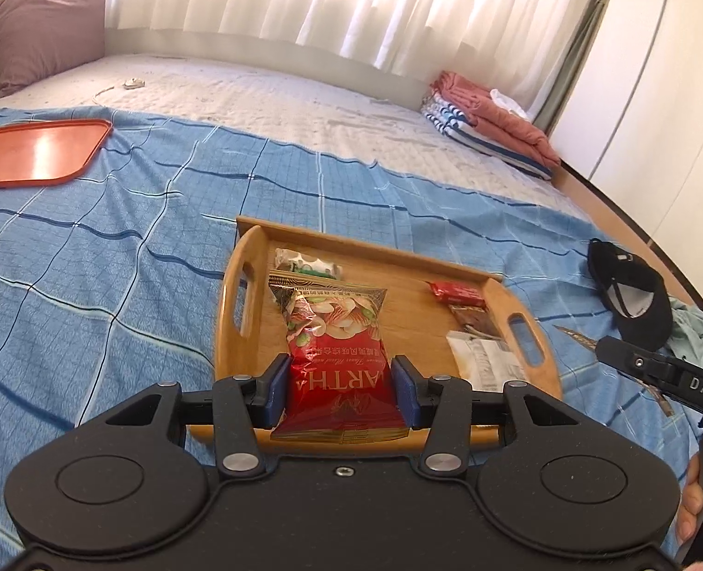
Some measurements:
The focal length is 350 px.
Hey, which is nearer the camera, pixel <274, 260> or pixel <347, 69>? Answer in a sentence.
I'd say pixel <274, 260>.
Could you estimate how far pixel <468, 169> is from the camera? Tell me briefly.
Depth: 0.957 metres.
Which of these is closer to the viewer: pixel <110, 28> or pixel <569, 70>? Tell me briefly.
Pixel <110, 28>, I think.
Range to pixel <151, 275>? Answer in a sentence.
It's roughly 0.282 metres from the lens.
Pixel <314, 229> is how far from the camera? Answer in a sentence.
It's about 0.435 metres away.
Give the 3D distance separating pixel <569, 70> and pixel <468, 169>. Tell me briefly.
Approximately 1.077 metres.
